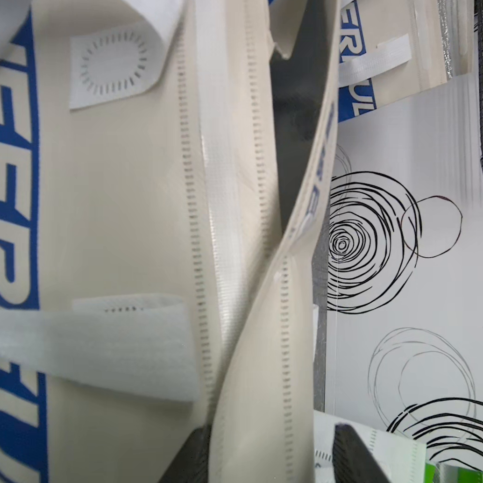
Across and up/down, how far is the bag at (113, 195) from where the TCP is pointing?
5.1 cm to the left and 6.1 cm up
Tell me the distance from the viewpoint to the bag at (113, 195).
About 9.7 cm
